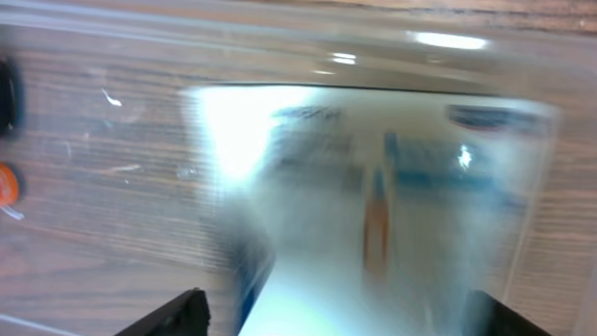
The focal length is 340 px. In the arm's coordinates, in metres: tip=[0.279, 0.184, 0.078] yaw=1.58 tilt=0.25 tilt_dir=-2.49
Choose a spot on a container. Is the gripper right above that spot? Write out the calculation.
Container: pixel (126, 237)
Spot straight below the gripper: (356, 214)
Offset right in the image ≈ -0.143 m
Offset up in the image ≈ -0.025 m
Image right, in the arm's axes = (cos(yaw), sin(yaw)) = (cos(1.58), sin(1.58)) = (-0.009, 1.000)
Image up, in the arm's axes = (-sin(yaw), cos(yaw)) = (-1.000, -0.009)
Move = offset right × image right + offset up × image up = -0.143 × (-0.009, 1.000) + (-0.025) × (-1.000, -0.009) = (0.026, -0.143) m
Goal = tip + move = (0.279, 0.184) + (0.026, -0.143) = (0.305, 0.041) m
Length of the move = √(0.026² + (-0.143)²) = 0.145 m
Lined up (within 0.02 m)? 0.145 ≥ 0.02, so no
